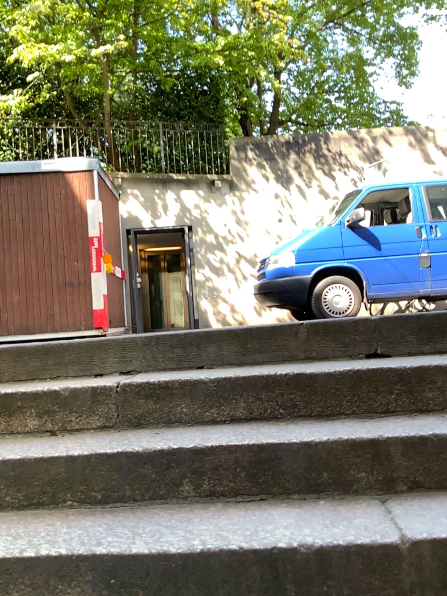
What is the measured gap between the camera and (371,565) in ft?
4.11

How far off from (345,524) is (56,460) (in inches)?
34.2

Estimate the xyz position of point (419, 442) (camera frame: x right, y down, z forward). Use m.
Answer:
(0.56, 0.41, 1.56)

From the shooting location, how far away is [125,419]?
1936 mm

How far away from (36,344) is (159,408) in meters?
0.76

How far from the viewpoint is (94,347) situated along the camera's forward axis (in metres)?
2.31

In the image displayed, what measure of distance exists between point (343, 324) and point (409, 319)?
0.27 meters

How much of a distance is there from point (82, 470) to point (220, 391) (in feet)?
1.75

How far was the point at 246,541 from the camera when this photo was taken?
1309 millimetres

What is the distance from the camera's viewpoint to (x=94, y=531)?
1.43m

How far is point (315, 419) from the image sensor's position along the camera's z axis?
1.86 m

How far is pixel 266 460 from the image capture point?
62.7 inches

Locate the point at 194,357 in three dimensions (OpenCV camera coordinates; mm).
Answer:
(-119, 248, 2247)

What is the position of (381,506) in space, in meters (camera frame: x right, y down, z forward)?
(0.42, 0.55, 1.45)

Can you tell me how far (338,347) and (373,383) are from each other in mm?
325

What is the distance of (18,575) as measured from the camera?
133 cm

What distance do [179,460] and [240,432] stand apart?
22cm

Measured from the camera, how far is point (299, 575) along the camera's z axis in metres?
1.27
